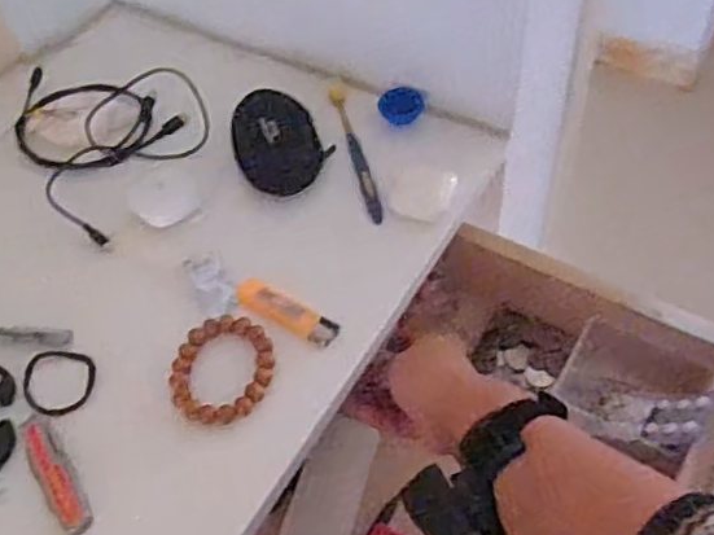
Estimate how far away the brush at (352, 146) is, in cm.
67.3
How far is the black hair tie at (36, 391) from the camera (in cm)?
55.2
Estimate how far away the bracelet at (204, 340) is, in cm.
54.1
